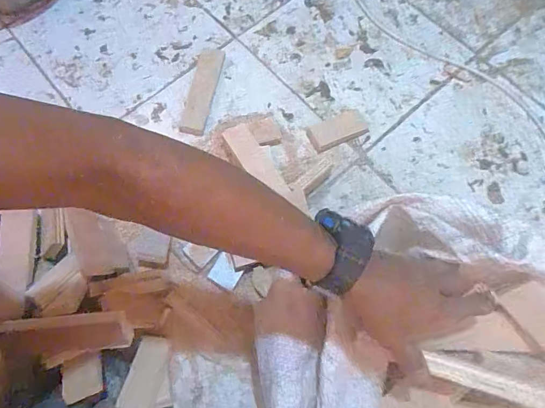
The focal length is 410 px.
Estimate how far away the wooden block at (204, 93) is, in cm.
70.5
